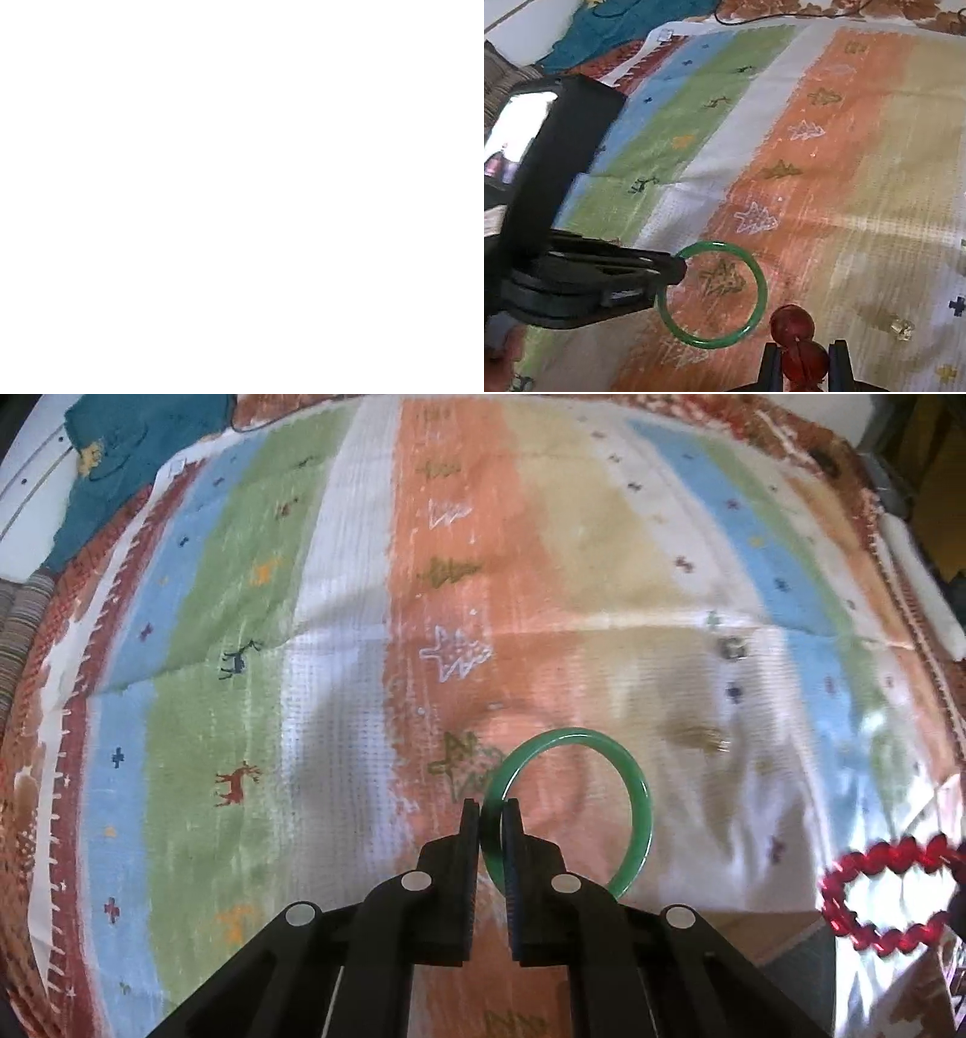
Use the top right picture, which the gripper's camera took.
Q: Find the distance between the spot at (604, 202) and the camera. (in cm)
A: 46.8
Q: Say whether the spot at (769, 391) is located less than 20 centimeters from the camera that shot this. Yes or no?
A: yes
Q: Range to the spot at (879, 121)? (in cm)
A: 43.9
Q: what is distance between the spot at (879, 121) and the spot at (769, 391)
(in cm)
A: 40.5
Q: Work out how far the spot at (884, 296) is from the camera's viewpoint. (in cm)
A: 28.7
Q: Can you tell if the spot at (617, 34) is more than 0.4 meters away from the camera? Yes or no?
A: yes
